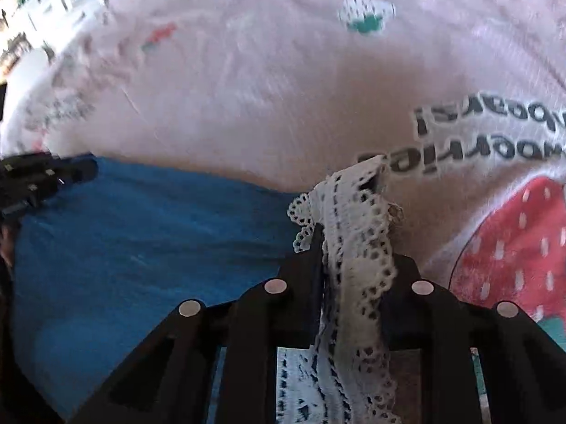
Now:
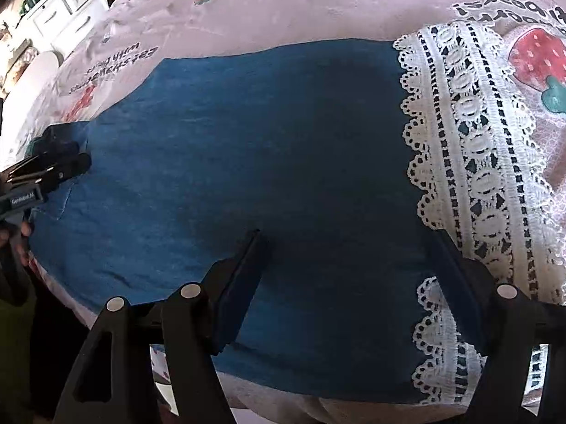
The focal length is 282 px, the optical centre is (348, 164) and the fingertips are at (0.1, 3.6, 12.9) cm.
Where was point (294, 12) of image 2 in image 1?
[209, 94]
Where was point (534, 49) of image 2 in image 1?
[511, 235]
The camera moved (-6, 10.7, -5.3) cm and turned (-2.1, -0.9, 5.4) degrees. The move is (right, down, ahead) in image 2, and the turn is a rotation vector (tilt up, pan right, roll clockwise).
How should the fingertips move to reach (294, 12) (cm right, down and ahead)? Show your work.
In image 1: (209, 94)
Lens distortion: too large to triangulate
Depth by eye ≈ 26.1 cm
Right of the camera ≈ -5.6 cm
Down from the camera ≈ -16.0 cm
Offset = (right, down, depth) − fingertips = (-5.6, -16.0, 26.1) − (0.1, 3.6, 12.9) = (-5.7, -19.6, 13.2) cm
Would the fingertips close on that exact spot? no
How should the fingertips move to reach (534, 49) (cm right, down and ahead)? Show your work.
In image 1: (511, 235)
Lens distortion: too large to triangulate
Depth by eye ≈ 16.0 cm
Right of the camera ≈ 13.6 cm
Down from the camera ≈ -8.4 cm
Offset = (right, down, depth) − fingertips = (13.6, -8.4, 16.0) − (0.1, 3.6, 12.9) = (13.5, -12.0, 3.1) cm
Would the fingertips close on that exact spot? no
